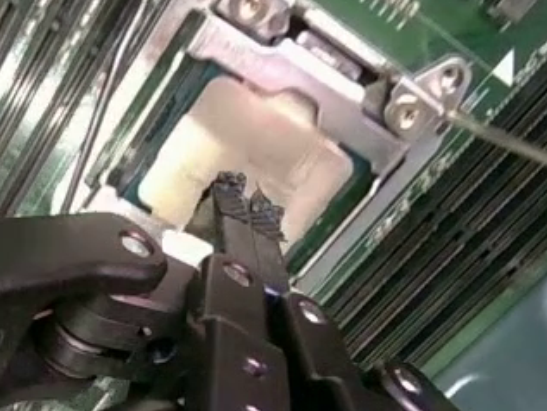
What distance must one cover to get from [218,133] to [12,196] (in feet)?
0.186

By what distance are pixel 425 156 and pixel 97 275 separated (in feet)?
0.349

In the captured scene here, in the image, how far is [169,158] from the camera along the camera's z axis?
0.552 ft

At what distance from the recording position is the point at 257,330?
0.352 feet

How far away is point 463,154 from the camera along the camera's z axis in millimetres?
185

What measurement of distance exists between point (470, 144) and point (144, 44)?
0.280ft

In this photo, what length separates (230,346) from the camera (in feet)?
0.309

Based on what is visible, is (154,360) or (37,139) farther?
(37,139)

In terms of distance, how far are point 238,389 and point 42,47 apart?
0.351 feet

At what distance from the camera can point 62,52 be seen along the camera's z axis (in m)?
0.159

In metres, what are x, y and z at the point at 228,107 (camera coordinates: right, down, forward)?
(-0.011, -0.023, 0.165)

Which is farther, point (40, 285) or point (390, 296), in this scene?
point (390, 296)

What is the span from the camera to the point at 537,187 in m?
0.187

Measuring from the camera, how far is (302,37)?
161mm

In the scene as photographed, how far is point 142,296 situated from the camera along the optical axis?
0.111 meters

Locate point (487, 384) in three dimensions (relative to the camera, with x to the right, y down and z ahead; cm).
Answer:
(6.1, 5.1, 20.1)
